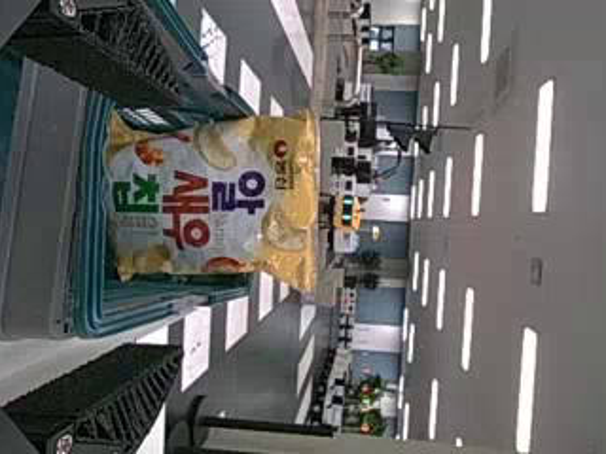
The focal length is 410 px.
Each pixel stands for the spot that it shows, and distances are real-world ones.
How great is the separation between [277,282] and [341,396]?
5.855 m

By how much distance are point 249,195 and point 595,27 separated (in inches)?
152.94

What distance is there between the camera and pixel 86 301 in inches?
7.96

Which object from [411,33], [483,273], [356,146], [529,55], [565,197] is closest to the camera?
[565,197]

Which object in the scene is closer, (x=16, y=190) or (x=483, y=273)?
(x=16, y=190)

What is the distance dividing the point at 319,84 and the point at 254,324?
13.414ft

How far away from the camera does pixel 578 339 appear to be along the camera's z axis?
116.86 inches

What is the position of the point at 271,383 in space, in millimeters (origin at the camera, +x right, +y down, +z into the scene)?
(-359, 1845, 4890)

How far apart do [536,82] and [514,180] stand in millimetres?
1110

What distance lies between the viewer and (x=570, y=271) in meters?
3.163

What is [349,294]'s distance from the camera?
13.464 metres

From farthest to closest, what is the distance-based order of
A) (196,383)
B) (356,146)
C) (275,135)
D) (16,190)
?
(356,146) → (196,383) → (275,135) → (16,190)

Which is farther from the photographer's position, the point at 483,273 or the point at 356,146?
the point at 356,146

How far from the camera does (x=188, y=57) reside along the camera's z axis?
0.314 metres

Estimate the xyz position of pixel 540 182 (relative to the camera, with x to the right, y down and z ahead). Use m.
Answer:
(2.316, -0.435, 3.808)

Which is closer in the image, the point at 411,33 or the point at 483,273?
the point at 483,273

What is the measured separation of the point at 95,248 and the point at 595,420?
3537 mm

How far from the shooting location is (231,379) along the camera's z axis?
339.2cm

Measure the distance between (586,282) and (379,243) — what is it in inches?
404.46

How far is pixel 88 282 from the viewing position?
0.203 metres

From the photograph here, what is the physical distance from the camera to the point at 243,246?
1.355 feet

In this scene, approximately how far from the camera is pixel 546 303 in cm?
356.2

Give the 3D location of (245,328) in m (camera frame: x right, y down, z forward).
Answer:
(-0.504, 0.899, 3.700)
